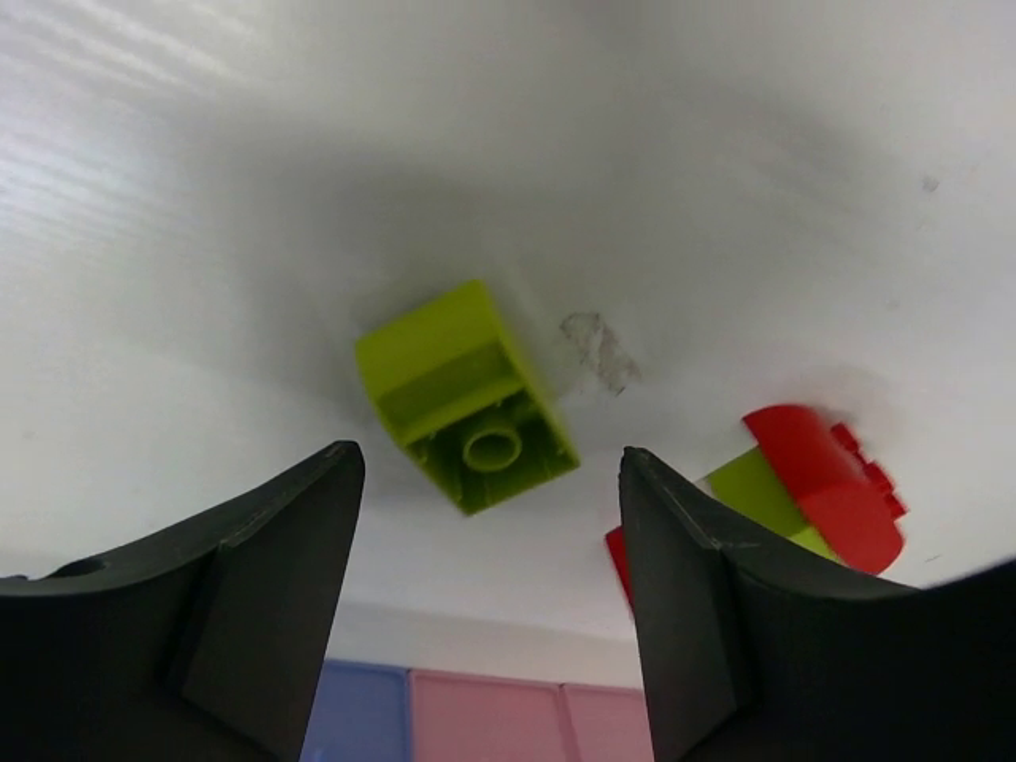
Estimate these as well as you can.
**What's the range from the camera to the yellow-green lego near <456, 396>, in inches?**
It's about 5.1 in away.

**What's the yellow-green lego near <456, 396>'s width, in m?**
Approximately 0.032 m.

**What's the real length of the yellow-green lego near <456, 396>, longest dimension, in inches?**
1.9 in end to end.

